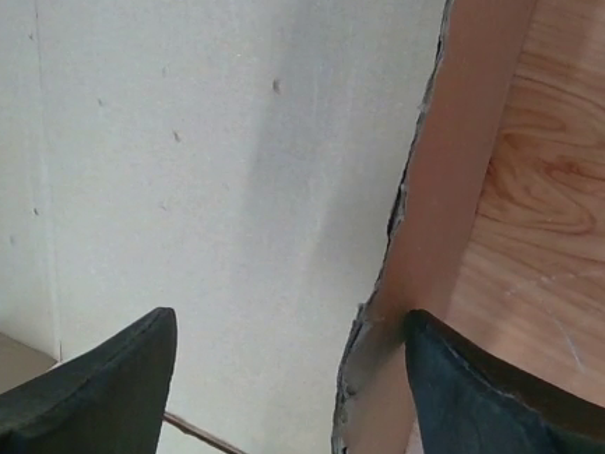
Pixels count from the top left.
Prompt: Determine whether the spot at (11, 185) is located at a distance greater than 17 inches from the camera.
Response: No

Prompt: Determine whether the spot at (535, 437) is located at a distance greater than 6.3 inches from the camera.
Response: No

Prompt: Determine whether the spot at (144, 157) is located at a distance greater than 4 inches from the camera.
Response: Yes

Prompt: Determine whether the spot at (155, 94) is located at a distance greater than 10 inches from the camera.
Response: No

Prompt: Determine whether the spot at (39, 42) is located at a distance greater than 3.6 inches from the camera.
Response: Yes

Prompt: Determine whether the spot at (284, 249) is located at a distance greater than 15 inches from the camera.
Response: No

